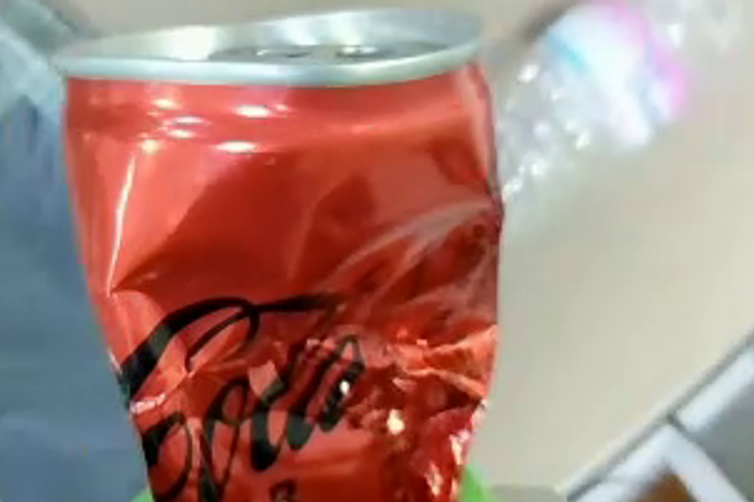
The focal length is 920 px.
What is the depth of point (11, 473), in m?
0.406
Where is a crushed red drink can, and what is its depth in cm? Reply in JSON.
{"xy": [288, 208], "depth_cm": 9.6}
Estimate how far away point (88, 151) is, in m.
0.100
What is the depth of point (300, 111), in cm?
9.3
